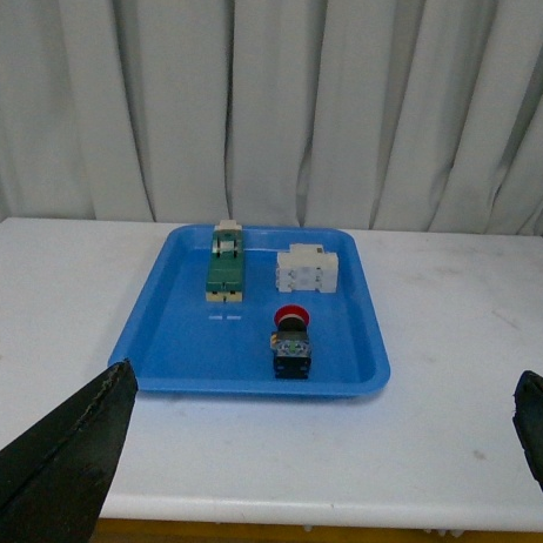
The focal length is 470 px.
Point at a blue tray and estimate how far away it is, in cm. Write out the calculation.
Location: (188, 343)
Edge pixels: (133, 308), (374, 314)
Size in the image = √((374 − 133)² + (314 − 308)²) = 241 px
Actual size ≈ 26.1 cm
Depth = focal length × actual size / size in the image = 470 × 26.1 / 241 = 50.9 cm
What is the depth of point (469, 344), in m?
0.521
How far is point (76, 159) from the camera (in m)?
0.695
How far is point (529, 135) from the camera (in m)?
0.655
